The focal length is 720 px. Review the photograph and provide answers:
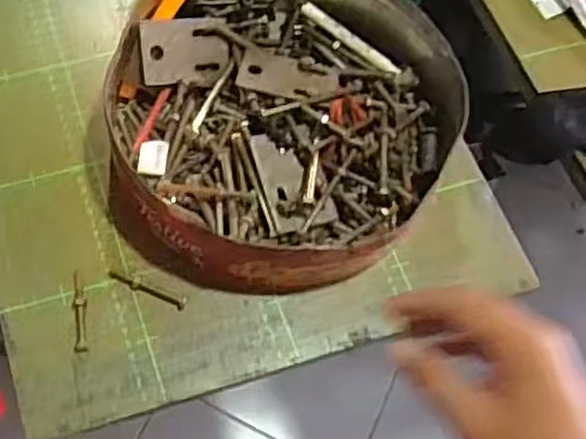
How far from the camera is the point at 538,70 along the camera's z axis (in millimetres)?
675

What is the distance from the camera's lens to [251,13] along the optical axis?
622 mm

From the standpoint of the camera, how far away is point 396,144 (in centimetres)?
57.7

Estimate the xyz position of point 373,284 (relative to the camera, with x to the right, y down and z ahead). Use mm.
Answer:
(59, 50, 561)

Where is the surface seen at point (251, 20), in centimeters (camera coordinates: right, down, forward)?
(-3.8, -17.1, 62.4)

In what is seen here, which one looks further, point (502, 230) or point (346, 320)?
point (502, 230)

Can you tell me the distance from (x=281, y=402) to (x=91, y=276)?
3.241 feet

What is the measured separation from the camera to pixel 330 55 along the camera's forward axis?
0.623 meters

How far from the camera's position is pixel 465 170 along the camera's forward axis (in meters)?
0.621

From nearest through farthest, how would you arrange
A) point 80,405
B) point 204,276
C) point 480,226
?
point 80,405 → point 204,276 → point 480,226

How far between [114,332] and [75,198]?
11.5 centimetres

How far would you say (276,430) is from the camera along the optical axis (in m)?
1.444

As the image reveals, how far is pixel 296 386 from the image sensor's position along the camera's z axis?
1.438 m

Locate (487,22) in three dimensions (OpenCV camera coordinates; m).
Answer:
(0.176, -0.183, 0.710)

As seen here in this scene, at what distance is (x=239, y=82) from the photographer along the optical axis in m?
0.574

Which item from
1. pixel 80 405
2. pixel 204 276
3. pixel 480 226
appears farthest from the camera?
pixel 480 226

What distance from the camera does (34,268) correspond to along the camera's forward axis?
0.517 meters

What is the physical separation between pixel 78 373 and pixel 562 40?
516mm

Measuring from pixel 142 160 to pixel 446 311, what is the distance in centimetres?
26.6

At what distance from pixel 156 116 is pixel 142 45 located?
0.055 metres

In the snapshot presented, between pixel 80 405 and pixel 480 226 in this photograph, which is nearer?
pixel 80 405

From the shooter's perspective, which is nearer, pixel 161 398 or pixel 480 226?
pixel 161 398

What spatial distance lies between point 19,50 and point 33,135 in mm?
86
